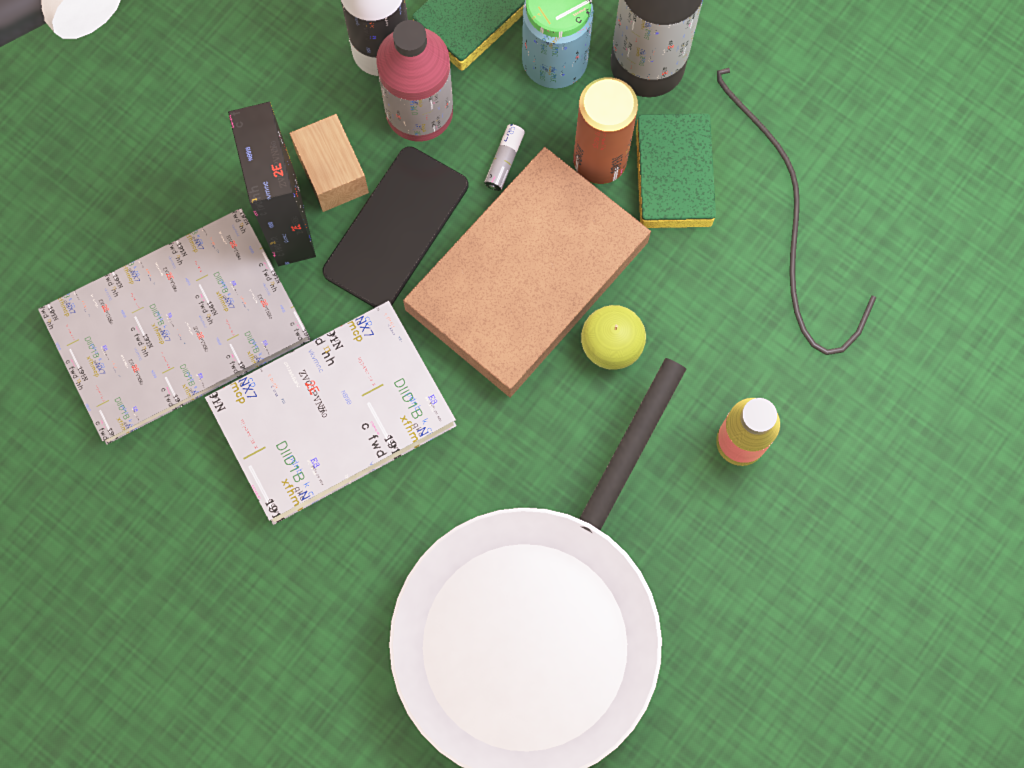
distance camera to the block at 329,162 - 1.4 metres.
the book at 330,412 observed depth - 1.4 metres.
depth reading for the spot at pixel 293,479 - 1.4 metres.
